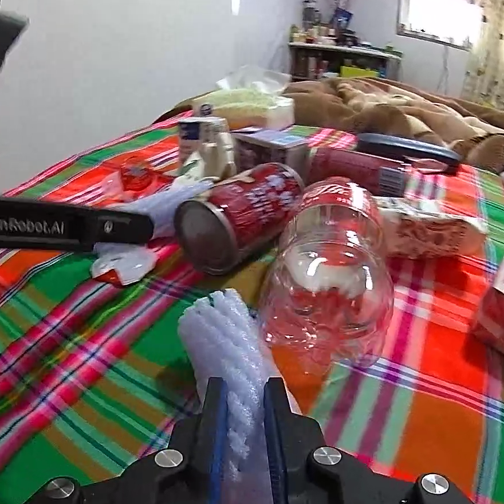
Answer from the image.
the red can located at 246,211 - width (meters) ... 0.047
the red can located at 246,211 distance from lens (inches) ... 7.9
